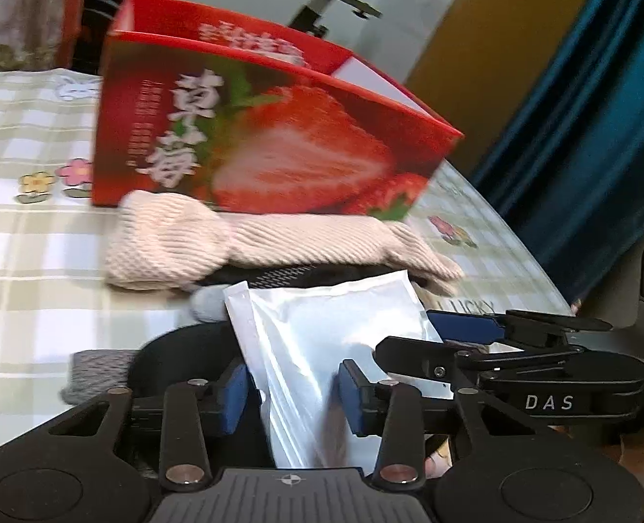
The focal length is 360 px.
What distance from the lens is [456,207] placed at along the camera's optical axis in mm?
530

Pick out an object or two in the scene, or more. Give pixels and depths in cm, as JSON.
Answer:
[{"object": "pink knit sock", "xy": [249, 248], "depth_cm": 21.6}]

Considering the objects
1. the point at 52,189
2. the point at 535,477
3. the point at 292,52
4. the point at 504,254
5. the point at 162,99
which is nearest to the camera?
the point at 535,477

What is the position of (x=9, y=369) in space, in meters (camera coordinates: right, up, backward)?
(-0.154, -0.052, -0.125)

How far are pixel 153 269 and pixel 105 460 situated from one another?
142mm

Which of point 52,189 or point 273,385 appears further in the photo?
point 52,189

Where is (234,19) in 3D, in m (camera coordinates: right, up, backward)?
(-0.094, 0.283, -0.344)

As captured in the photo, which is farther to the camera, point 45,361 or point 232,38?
point 232,38

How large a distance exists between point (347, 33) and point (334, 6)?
0.399 feet

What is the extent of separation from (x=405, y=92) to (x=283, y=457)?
0.378 metres

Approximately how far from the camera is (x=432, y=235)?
0.419 m

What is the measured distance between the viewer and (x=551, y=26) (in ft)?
2.075

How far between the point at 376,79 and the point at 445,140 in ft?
0.499

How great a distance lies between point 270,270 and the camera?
21.8 centimetres

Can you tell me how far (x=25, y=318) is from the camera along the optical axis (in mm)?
147

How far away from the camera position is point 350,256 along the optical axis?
24.4 centimetres

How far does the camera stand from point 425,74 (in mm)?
740

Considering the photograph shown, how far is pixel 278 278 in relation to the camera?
0.210 m
